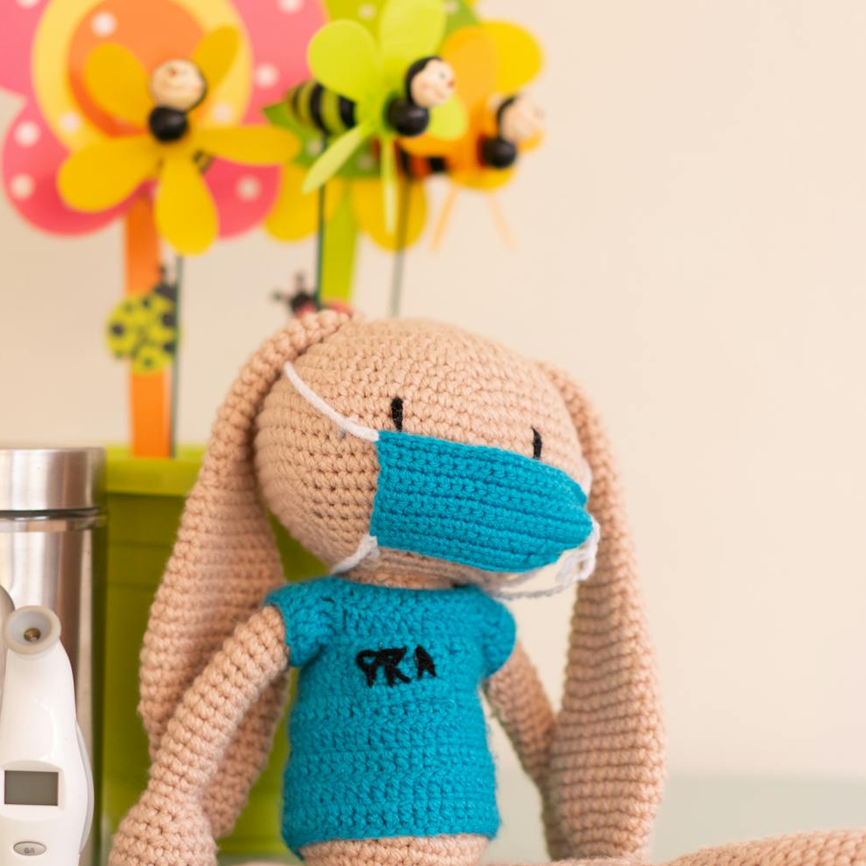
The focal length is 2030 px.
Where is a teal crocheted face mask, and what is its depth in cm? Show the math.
Position in the image: (468, 503)
Endpoints: (288, 379), (593, 553)
Size in pixels = sqrt((593 - 288)**2 + (553 - 379)**2) = 351 px
Physical size ~ 14.8 cm
Depth = focal length * physical size / size in pixels = 2030 * 14.8 / 351 = 85.6 cm
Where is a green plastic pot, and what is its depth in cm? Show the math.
Position in the image: (124, 628)
Endpoints: (124, 448), (224, 852)
Size in pixels = sqrt((224 - 124)**2 + (852 - 448)**2) = 416 px
Physical size ~ 20.1 cm
Depth = focal length * physical size / size in pixels = 2030 * 20.1 / 416 = 98.1 cm
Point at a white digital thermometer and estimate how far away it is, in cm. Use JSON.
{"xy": [36, 795], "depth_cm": 83.8}
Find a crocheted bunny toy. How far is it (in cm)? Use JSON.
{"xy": [408, 687], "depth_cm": 87.9}
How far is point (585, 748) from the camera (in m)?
0.94
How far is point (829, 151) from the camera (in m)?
1.19
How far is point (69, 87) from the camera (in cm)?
101.4
